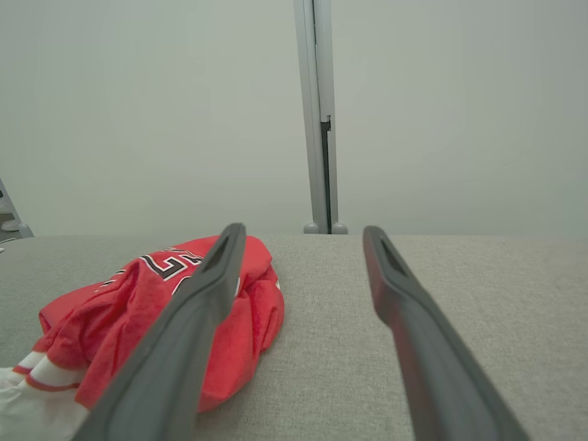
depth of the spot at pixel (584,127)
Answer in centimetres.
52.9 centimetres
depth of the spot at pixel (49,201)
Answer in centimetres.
92.2 centimetres
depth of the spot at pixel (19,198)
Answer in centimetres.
94.6 centimetres
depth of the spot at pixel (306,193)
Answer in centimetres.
72.5 centimetres
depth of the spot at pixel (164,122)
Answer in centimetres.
72.4 centimetres
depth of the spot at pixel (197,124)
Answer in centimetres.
70.7 centimetres
